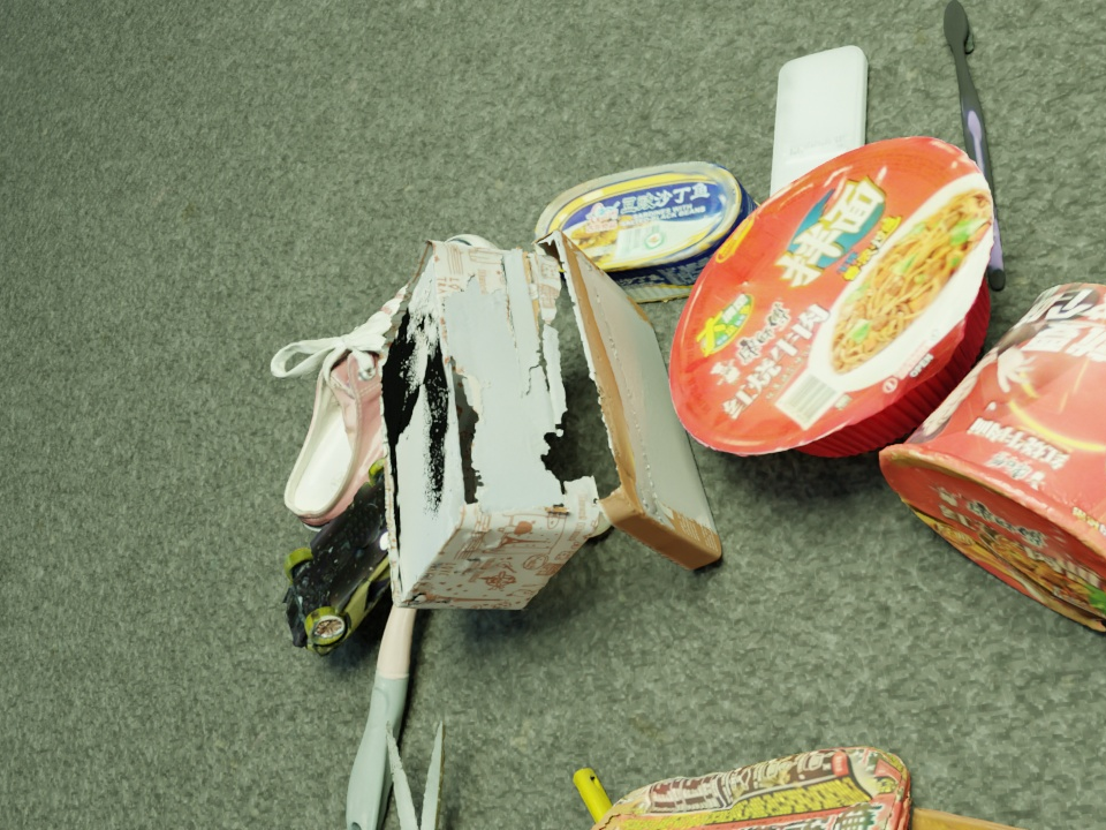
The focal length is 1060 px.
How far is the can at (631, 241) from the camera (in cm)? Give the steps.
Endpoints: (541, 212), (750, 212)
Real size: about 13.4 cm
Size in pixels = 750 - 541 = 209 px
Depth = focal length * real size / size in pixels = 1060 * 13.4 / 209 = 68.0 cm
